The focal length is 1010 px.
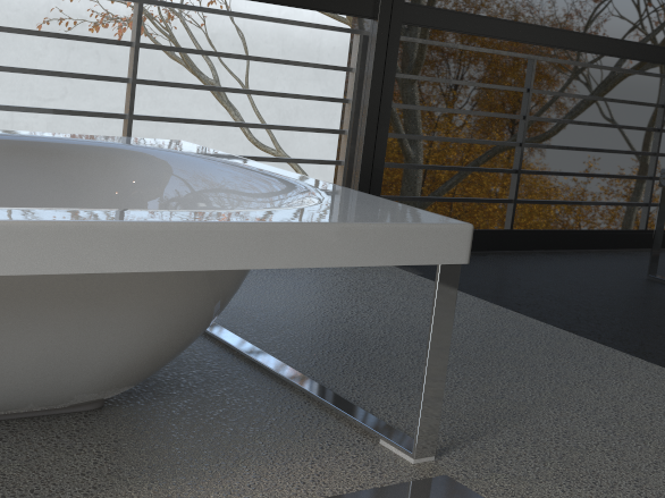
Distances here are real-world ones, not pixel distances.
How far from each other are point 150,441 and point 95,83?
3.45 m

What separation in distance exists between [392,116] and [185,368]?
1.91 meters

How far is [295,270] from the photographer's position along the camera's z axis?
12.6ft

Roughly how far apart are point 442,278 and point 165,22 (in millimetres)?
17428

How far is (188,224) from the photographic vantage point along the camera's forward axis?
1674 mm

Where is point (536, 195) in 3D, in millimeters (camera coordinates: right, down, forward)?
(708, -186, 3481)

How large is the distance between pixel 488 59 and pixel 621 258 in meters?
0.93

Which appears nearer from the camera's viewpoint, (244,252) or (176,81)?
(244,252)

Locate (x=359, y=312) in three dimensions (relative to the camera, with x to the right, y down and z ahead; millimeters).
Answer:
(88, 206, 3303)

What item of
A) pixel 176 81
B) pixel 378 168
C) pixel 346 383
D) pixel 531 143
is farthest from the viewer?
pixel 176 81

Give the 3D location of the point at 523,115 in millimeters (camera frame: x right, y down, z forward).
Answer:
(675, -473, 3522)

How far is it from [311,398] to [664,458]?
818 mm

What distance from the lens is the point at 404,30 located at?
406 cm

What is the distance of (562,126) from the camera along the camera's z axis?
3.38 metres

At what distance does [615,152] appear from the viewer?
10.5 ft

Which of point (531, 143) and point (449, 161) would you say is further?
point (449, 161)

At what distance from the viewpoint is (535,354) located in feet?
9.98

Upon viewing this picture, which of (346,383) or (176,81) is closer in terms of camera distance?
(346,383)

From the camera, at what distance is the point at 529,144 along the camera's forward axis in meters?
3.50

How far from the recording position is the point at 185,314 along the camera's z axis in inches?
80.1

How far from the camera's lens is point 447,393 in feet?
8.46

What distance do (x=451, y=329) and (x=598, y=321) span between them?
1.35m

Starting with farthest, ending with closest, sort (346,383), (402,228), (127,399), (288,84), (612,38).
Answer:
(288,84) → (612,38) → (346,383) → (127,399) → (402,228)
